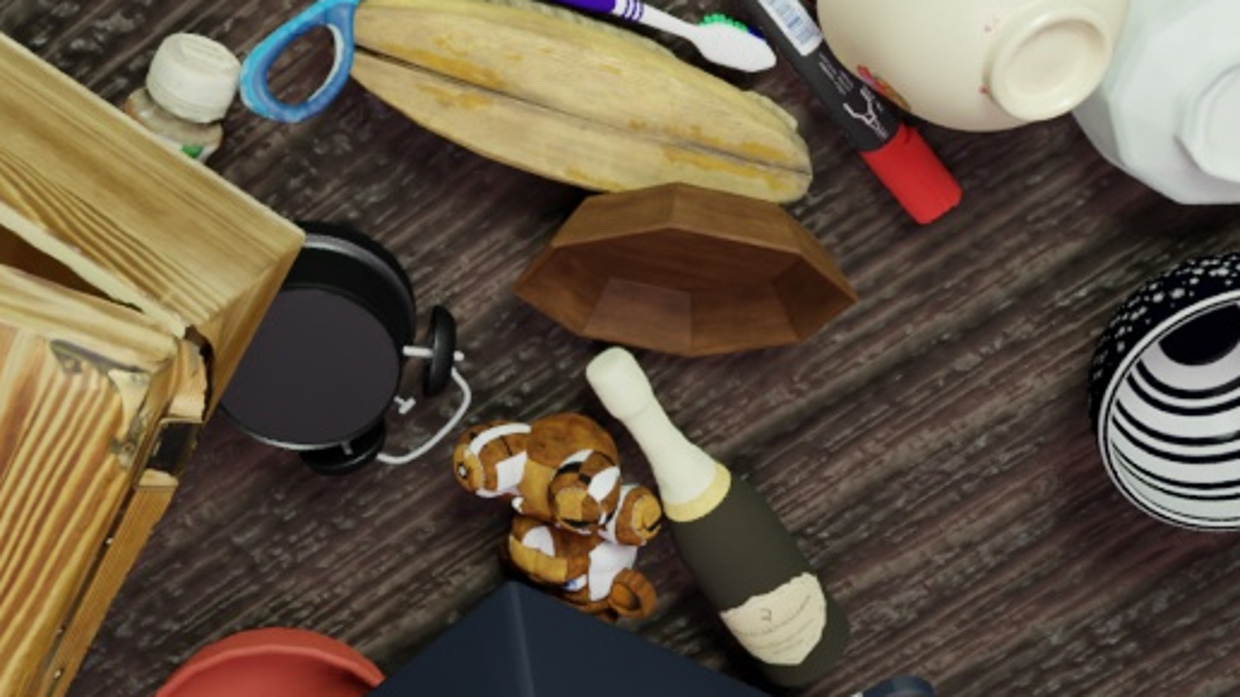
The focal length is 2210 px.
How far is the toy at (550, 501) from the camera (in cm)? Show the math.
Opposite edges: (494, 423), (642, 619)
True span ≈ 10.4 cm
Span in pixels = √((642 - 494)² + (619 - 423)²) = 246 px
Distance from the camera = focal length · true span / span in pixels = 2210 · 10.4 / 246 = 93.4 cm
